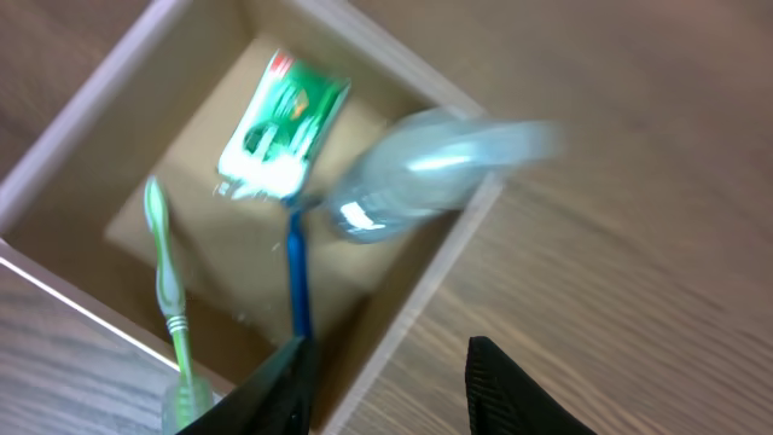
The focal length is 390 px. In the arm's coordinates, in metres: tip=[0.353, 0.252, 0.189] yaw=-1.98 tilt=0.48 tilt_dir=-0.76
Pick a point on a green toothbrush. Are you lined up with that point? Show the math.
Green toothbrush: at (189, 394)
Going straight down, the gripper lands at: (336, 267)
Offset right in the image ≈ -0.069 m
Offset up in the image ≈ -0.041 m
Image right, in the arm's axes = (cos(yaw), sin(yaw)) = (cos(-1.98), sin(-1.98)) = (-0.398, -0.917)
Image up, in the arm's axes = (-sin(yaw), cos(yaw)) = (0.917, -0.398)
Move = offset right × image right + offset up × image up = -0.069 × (-0.398, -0.917) + (-0.041) × (0.917, -0.398) = (-0.010, 0.080) m
New position = tip + move = (0.353, 0.252) + (-0.010, 0.080) = (0.343, 0.332) m
Length of the move = √((-0.010)² + 0.080²) = 0.081 m
Lined up (within 0.02 m)? 0.081 ≥ 0.02, so no
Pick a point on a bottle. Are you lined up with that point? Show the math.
Bottle: at (414, 177)
Going straight down, the gripper lands at: (336, 267)
Offset right in the image ≈ 0.026 m
Offset up in the image ≈ 0.053 m
Image right, in the arm's axes = (cos(yaw), sin(yaw)) = (cos(-1.98), sin(-1.98)) = (-0.398, -0.917)
Image up, in the arm's axes = (-sin(yaw), cos(yaw)) = (0.917, -0.398)
Move = offset right × image right + offset up × image up = 0.026 × (-0.398, -0.917) + 0.053 × (0.917, -0.398) = (0.038, -0.045) m
New position = tip + move = (0.353, 0.252) + (0.038, -0.045) = (0.391, 0.207) m
Length of the move = √(0.038² + (-0.045)²) = 0.059 m
Lined up (within 0.02 m)? 0.059 ≥ 0.02, so no
